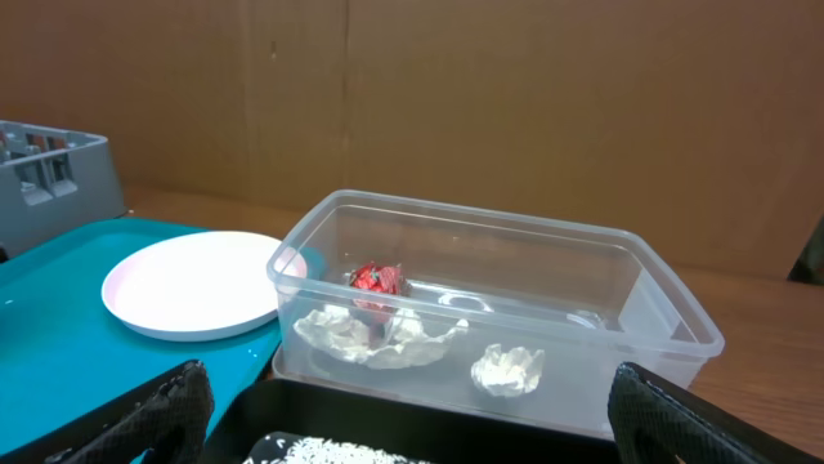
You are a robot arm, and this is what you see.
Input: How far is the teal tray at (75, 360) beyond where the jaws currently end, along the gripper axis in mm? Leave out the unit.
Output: 183
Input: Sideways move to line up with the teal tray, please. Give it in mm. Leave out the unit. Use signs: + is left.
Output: 266
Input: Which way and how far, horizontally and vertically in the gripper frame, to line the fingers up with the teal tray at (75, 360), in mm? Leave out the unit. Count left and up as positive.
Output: 266, -160
